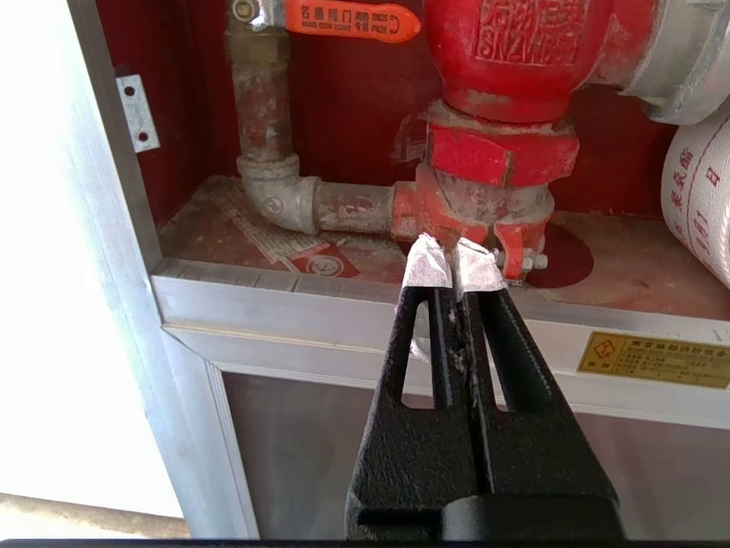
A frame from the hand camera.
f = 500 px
depth to pixel (32, 73) - 238 mm
pixel (699, 442) camera depth - 320 mm
pixel (158, 225) camera range - 372 mm
pixel (470, 50) z-depth - 243 mm
